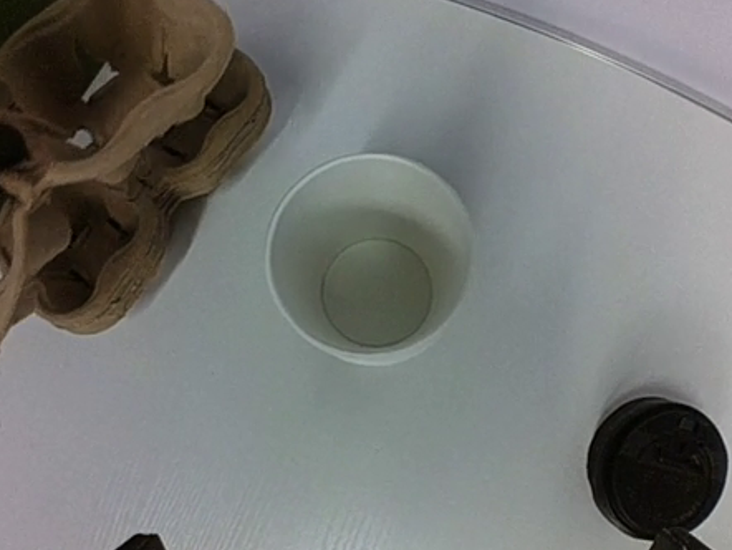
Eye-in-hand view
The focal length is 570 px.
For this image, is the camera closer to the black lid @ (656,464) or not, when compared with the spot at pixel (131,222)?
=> yes
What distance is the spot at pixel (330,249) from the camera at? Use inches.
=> That's 12.3 in.
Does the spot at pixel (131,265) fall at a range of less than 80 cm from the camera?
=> yes
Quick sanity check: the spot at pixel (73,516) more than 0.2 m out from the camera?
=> yes
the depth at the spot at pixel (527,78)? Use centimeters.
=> The depth is 42.1 cm.
